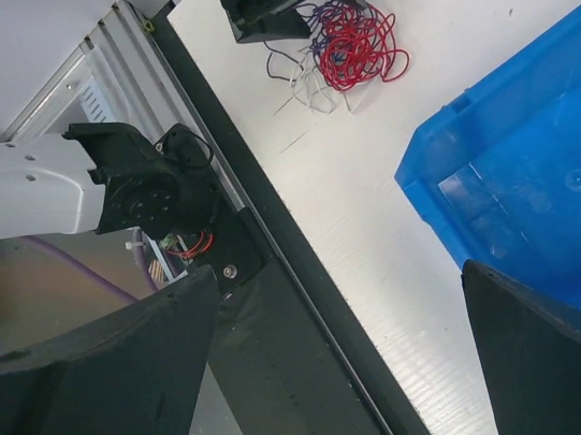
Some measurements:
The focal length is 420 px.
The z-distance from the camera to the blue bin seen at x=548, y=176 is 335 millimeters.
The horizontal offset in the image from the tool tip to the blue bin is 165 millimeters right.
